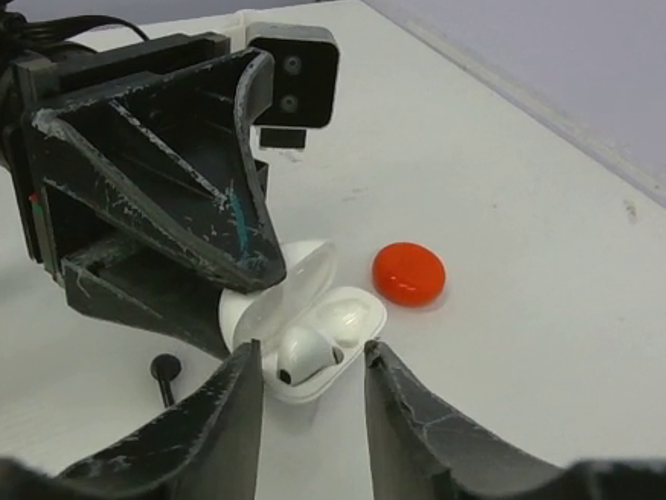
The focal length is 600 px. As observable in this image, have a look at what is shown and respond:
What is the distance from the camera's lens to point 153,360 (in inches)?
12.70

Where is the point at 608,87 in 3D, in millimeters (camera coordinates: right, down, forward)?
(245, -144, 540)

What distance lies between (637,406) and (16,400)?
13.95 inches

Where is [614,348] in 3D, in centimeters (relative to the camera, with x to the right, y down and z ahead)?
(18.5, 6.5, 39.0)

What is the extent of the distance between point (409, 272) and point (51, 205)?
0.826ft

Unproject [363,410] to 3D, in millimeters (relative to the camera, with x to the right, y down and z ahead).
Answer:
(17, 89, 326)

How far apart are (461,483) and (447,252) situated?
0.381 m

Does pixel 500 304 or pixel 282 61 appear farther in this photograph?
pixel 500 304

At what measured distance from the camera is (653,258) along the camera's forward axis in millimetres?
466

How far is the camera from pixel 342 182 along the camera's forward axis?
0.479 metres

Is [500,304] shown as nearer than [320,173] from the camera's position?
Yes

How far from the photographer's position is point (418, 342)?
368mm

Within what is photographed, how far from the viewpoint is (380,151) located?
20.51 inches

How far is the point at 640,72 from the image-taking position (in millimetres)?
513

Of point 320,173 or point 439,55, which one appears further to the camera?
point 439,55

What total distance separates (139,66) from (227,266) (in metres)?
0.096

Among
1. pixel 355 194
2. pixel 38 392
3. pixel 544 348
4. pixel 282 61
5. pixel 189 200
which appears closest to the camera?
pixel 189 200

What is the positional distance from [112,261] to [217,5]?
61.9cm

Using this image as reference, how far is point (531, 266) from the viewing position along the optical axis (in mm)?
439

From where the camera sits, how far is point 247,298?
0.149 m

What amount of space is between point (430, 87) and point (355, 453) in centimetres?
42.4

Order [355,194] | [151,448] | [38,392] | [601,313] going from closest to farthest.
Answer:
[151,448]
[38,392]
[601,313]
[355,194]

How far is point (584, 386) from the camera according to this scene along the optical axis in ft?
1.190
